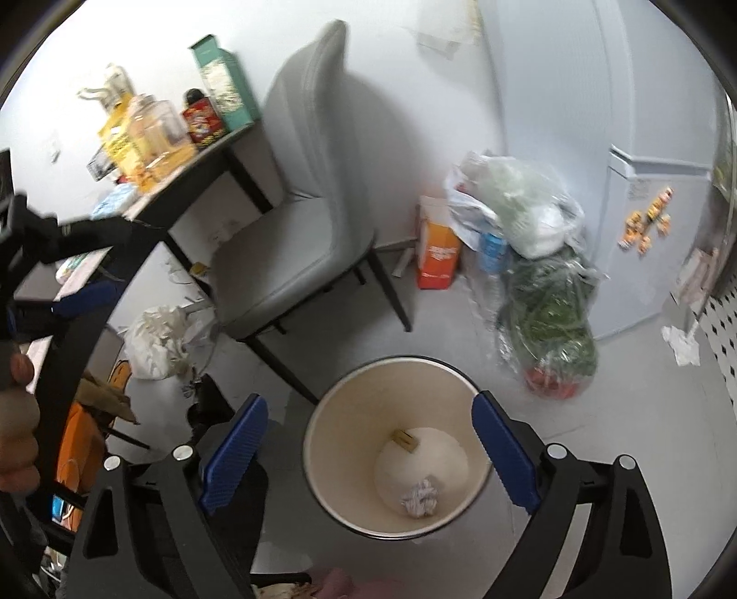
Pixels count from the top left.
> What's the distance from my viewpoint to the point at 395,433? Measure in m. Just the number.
0.520
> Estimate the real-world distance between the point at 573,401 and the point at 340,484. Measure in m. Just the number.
0.661
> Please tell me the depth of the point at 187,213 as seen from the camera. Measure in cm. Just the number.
93.3
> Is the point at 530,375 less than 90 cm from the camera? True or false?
True
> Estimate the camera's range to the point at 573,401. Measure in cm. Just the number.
61.2
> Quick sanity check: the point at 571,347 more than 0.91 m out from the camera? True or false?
False
